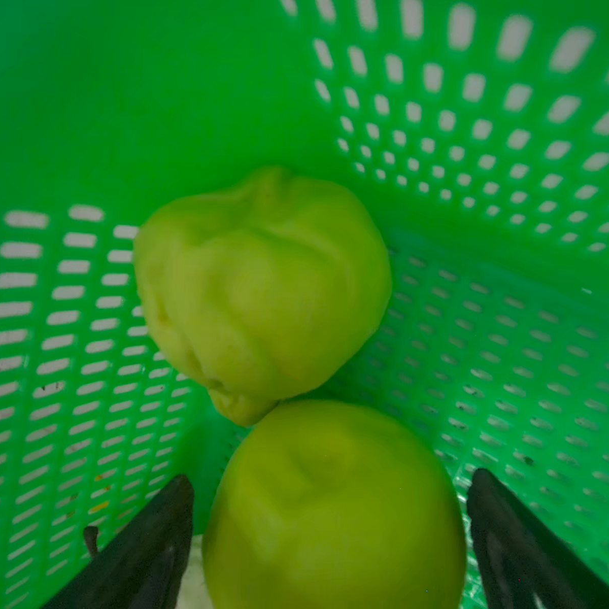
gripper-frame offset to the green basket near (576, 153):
2 in right, then 3 in up, then 0 in forward
